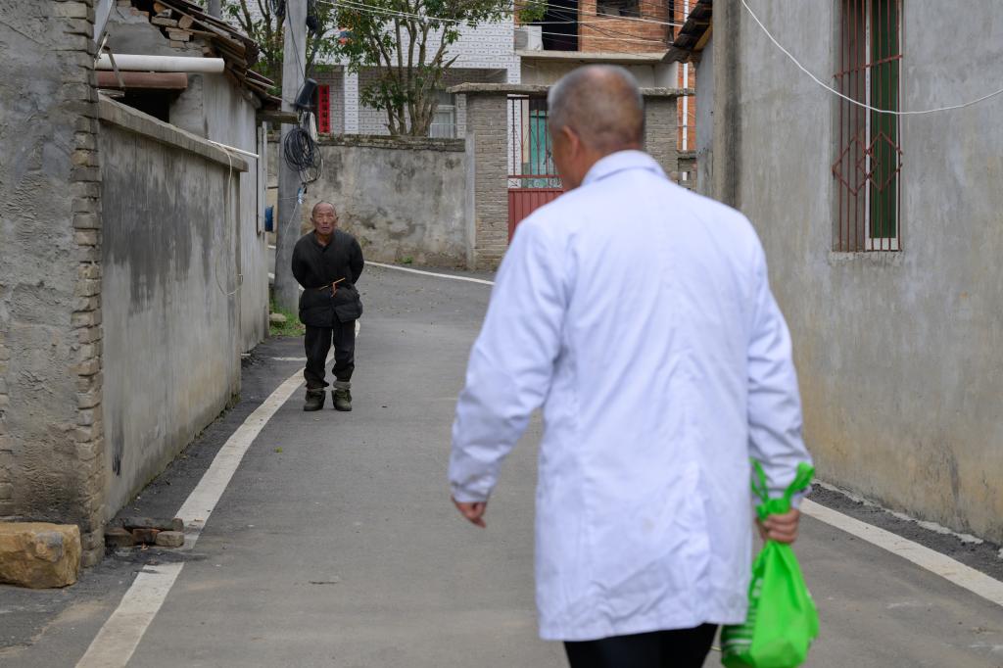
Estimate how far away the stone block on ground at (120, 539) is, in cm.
717.2
